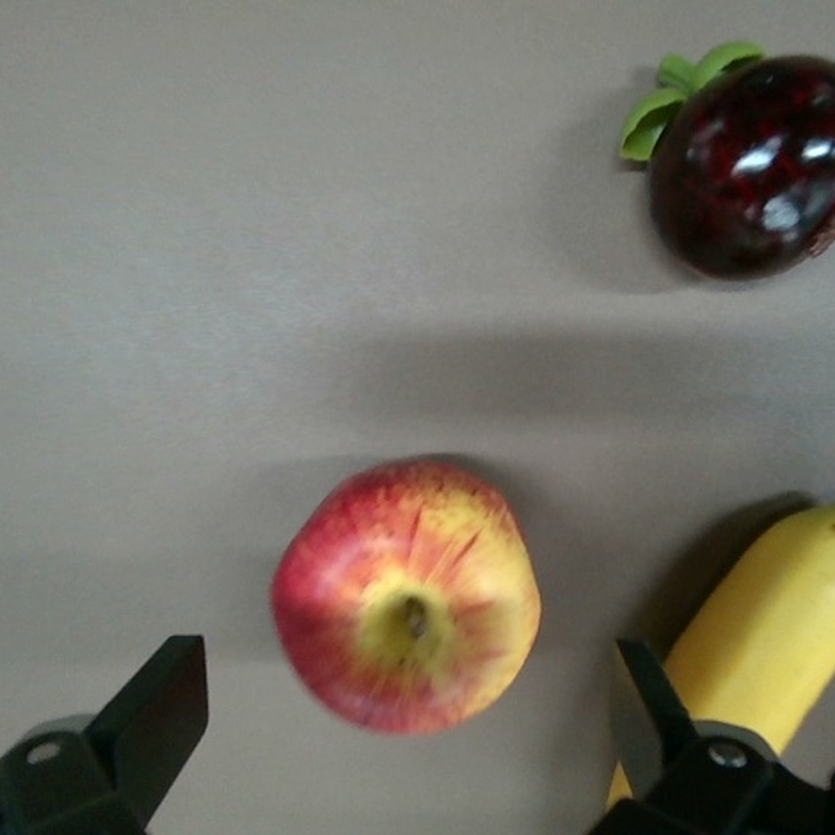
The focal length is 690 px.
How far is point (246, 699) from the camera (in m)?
0.244
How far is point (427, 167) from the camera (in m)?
0.227
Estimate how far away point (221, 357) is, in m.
0.233
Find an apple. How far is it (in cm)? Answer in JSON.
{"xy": [404, 587], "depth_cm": 17.7}
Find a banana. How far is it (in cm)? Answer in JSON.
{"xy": [752, 665], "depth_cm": 20.4}
